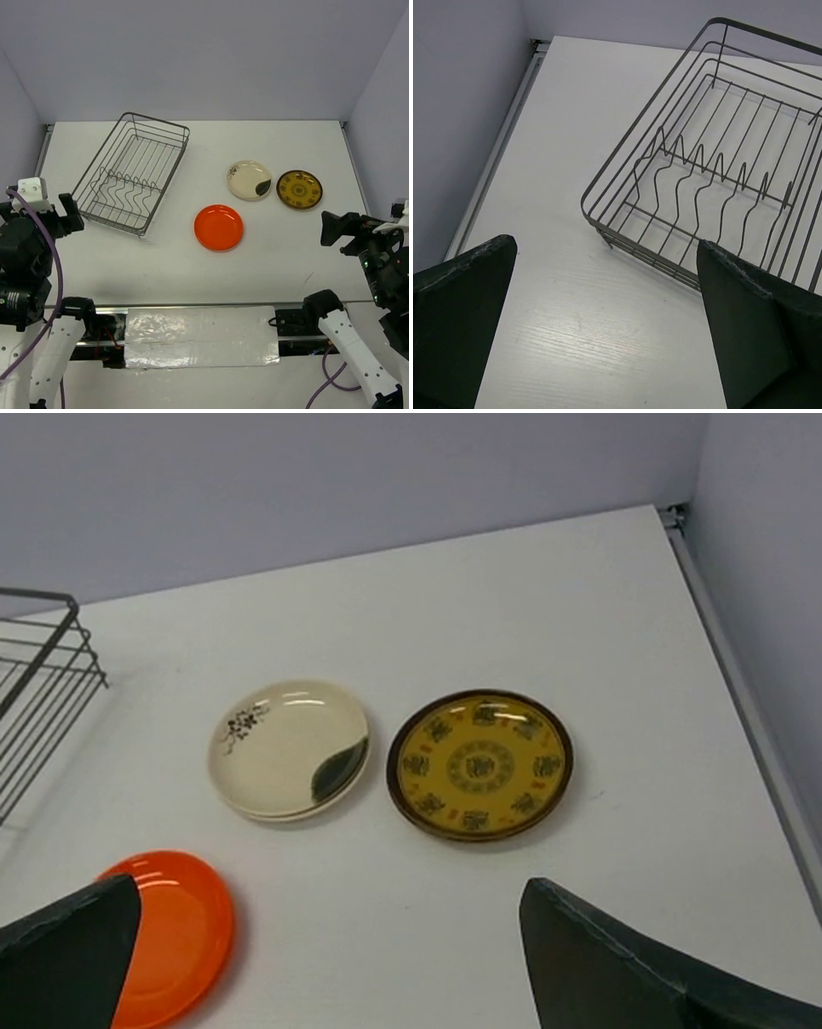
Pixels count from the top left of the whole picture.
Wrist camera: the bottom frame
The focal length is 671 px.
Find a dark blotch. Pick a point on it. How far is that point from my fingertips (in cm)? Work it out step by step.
Where the fingertips would meet: pixel (325, 892), depth: about 14.9 cm
Dark blotch: pixel (335, 773), depth: about 58.2 cm
Forward = object depth - fingertip depth = 58.2 - 14.9 = 43.3 cm
Right of the fingertips: about -0.8 cm
Down from the fingertips: about -4.8 cm
Total distance = sqrt(forward^2 + right^2 + down^2) = sqrt(43.3^2 + (-0.8)^2 + (-4.8)^2) = 43.6 cm
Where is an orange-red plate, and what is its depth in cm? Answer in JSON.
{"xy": [171, 937], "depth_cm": 53.1}
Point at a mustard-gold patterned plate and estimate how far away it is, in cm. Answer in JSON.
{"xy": [480, 764], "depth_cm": 55.8}
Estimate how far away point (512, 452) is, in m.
0.674
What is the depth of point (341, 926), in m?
0.512
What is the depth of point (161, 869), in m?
0.564
